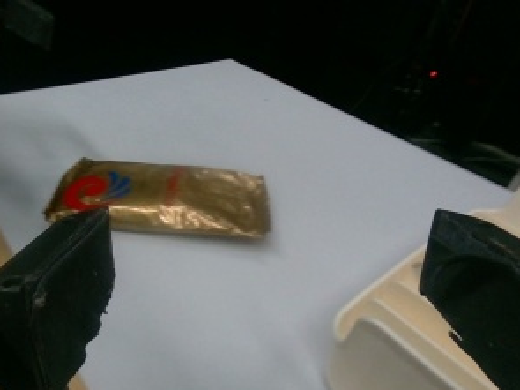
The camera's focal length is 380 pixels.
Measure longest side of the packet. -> The longest side of the packet is approximately 0.197 meters.
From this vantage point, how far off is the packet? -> The camera is separated from the packet by 0.341 meters.
